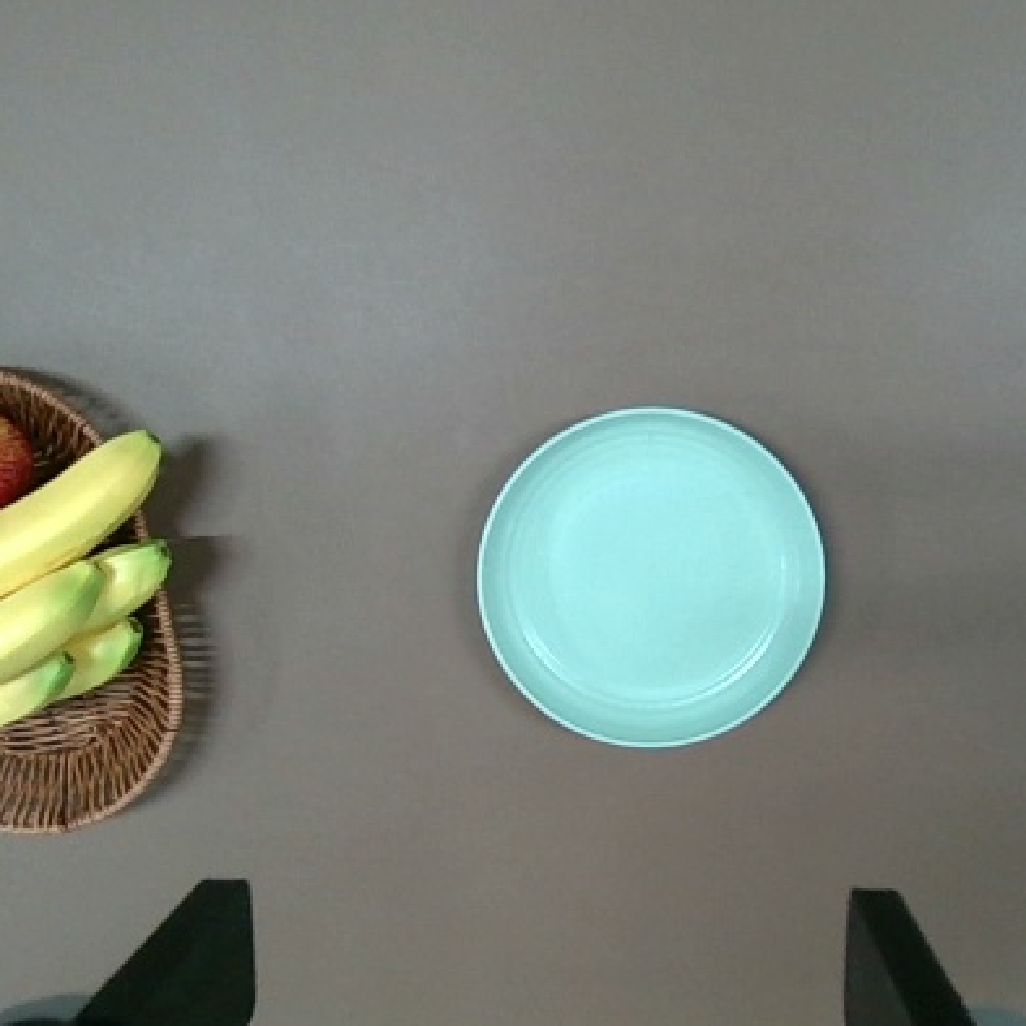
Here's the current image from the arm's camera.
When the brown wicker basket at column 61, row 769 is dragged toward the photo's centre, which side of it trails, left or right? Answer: left
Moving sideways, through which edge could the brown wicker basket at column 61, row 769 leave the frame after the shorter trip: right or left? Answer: left
